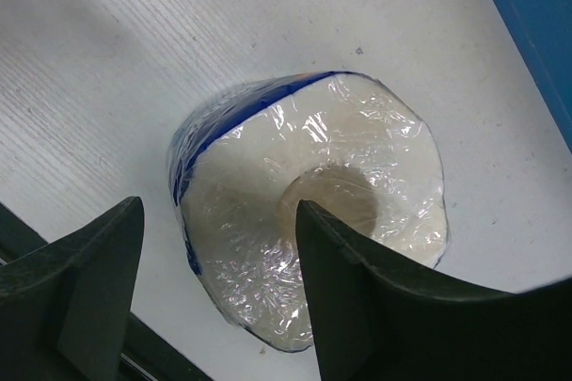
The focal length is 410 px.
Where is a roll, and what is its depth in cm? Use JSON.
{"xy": [313, 136], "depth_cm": 14.6}
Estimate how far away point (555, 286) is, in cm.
3.7
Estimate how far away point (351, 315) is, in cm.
8.4
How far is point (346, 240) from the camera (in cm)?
9.9
